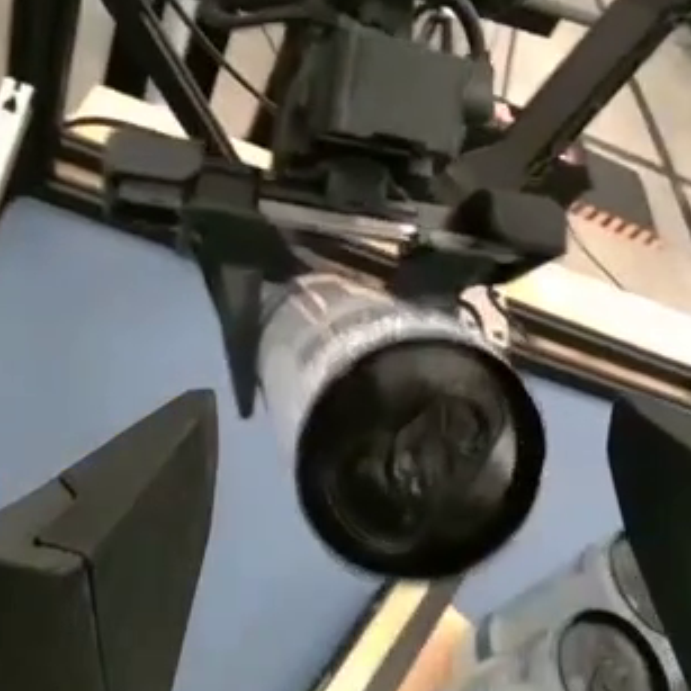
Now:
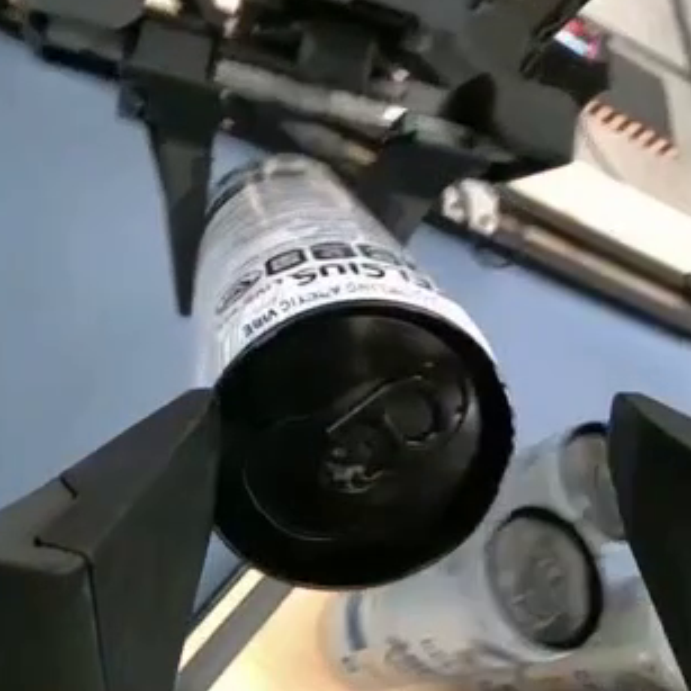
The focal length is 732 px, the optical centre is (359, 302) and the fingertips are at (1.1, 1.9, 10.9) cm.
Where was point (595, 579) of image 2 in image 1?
[658, 676]
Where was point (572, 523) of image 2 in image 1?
[630, 623]
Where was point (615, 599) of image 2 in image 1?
out of view
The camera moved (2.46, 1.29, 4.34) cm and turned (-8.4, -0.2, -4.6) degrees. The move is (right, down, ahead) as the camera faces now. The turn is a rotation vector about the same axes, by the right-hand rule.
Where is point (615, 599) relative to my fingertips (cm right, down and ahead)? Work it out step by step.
Match in image 1: out of view, so can't triangulate
Depth ≈ 31.9 cm
Right of the camera ≈ 11.3 cm
Down from the camera ≈ 13.1 cm
From the fingertips = (right, down, depth) - fingertips = (11.3, 13.1, 31.9) - (1.1, 1.9, 10.9) = (10.2, 11.2, 21.0) cm
Would the fingertips close on that exact spot? no
